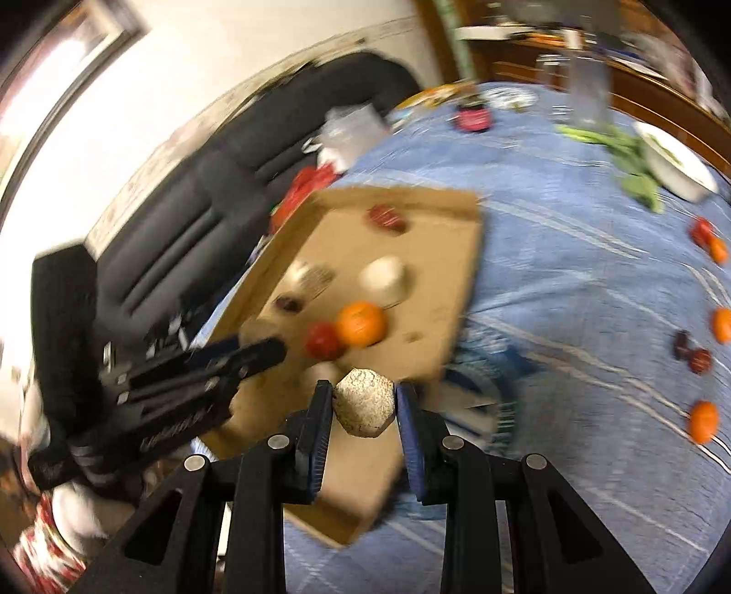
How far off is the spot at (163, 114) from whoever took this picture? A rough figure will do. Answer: roughly 0.72 meters
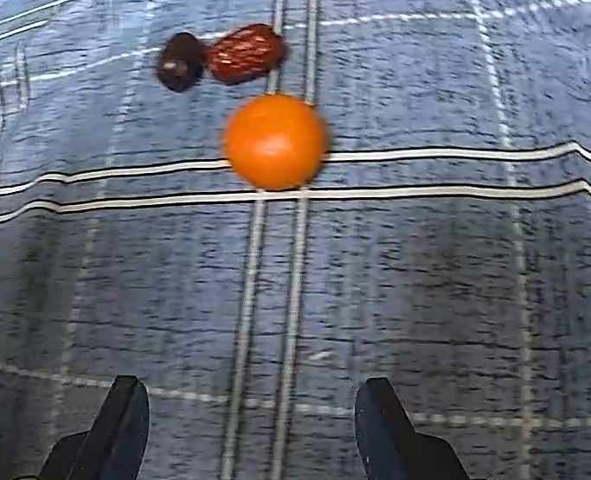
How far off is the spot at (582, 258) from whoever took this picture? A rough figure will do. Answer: roughly 0.15 meters
